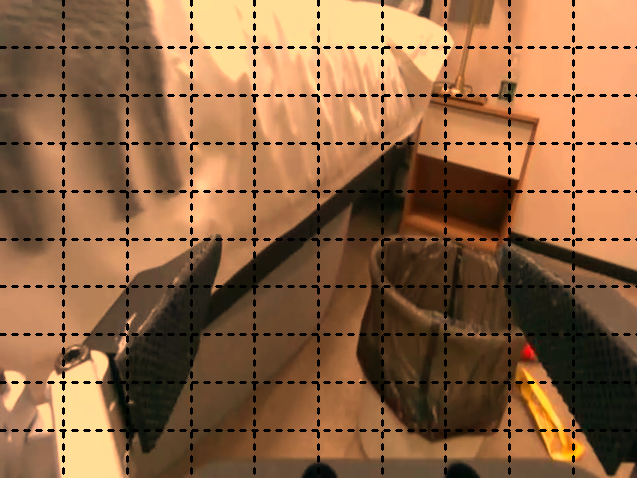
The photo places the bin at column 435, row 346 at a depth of 39 cm.
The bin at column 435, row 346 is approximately 21 cm in width.
